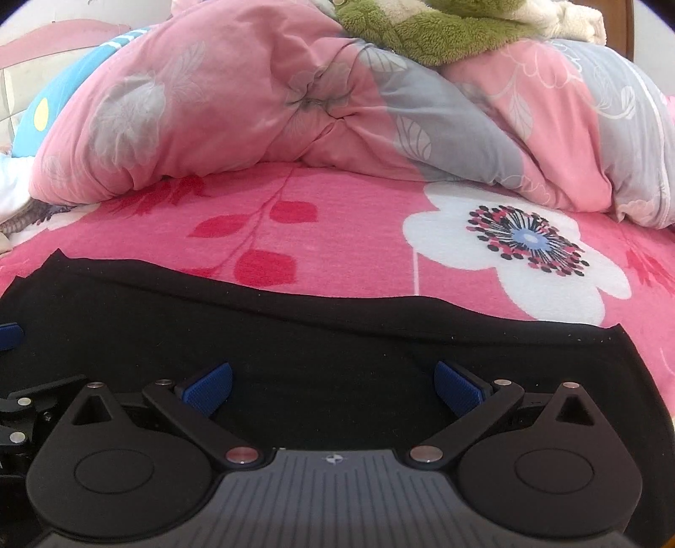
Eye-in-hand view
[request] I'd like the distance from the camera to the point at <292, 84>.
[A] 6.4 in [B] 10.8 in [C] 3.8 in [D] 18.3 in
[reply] B
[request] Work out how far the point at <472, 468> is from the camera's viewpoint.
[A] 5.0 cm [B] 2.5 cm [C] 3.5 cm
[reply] A
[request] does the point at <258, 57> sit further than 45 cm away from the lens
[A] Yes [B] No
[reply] B
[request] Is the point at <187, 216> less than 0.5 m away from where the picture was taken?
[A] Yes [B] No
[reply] A
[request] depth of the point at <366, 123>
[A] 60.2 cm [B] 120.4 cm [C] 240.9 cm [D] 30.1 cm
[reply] D
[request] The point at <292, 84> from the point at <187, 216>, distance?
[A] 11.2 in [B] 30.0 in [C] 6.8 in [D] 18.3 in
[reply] C
